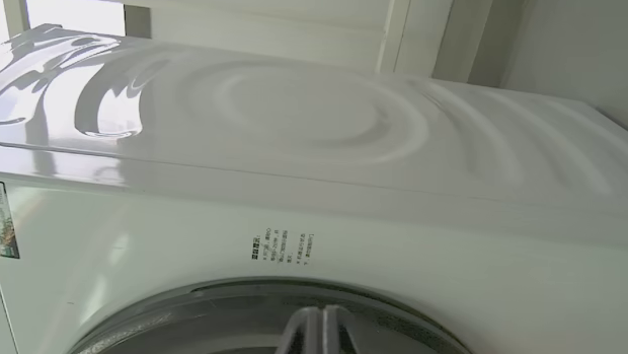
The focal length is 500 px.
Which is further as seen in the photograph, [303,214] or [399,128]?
[399,128]

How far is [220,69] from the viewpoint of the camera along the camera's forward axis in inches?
25.38

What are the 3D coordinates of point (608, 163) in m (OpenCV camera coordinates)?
(0.300, -0.013, 0.519)

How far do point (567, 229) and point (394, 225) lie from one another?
13.9 centimetres

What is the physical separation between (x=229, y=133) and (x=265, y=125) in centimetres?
4.6

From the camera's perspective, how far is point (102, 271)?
0.385 meters

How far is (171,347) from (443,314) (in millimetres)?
229

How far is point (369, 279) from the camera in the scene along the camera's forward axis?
39.3 cm

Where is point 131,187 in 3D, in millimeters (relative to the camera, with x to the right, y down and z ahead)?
(-133, 7, 362)

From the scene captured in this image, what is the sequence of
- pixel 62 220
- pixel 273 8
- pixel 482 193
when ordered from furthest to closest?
pixel 273 8, pixel 482 193, pixel 62 220

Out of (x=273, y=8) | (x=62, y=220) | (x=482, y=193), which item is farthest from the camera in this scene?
(x=273, y=8)

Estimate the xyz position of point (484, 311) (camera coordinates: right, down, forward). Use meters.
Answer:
(0.143, 0.113, 0.413)

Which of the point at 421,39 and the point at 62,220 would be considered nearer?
the point at 62,220

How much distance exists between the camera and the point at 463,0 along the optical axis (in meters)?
1.121

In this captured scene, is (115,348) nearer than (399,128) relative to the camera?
Yes

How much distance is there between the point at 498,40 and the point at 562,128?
491mm

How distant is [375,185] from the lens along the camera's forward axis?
409mm

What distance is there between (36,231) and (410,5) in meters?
0.996

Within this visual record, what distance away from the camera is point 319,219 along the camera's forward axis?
0.368 meters

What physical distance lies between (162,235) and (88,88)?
0.800ft

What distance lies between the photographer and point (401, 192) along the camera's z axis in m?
0.406

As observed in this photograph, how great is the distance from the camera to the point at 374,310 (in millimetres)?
381

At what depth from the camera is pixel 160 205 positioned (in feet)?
1.183
